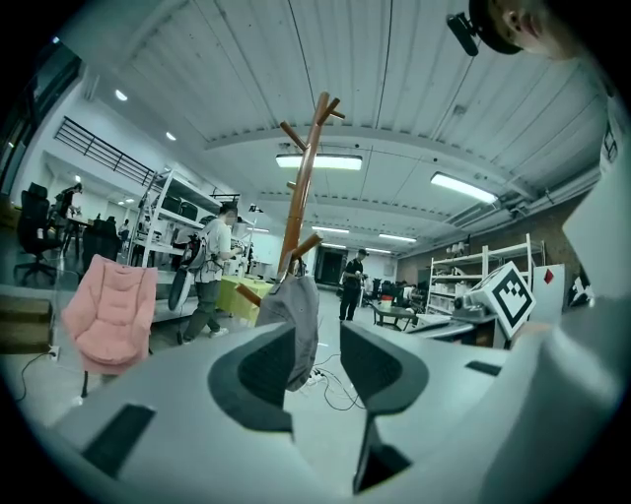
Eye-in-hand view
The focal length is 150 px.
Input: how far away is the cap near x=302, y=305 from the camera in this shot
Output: ~0.22 meters
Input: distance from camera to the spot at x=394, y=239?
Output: ~4.61 meters
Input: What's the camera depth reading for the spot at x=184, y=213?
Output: ~1.48 meters
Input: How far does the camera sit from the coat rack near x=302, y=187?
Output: ~0.31 meters
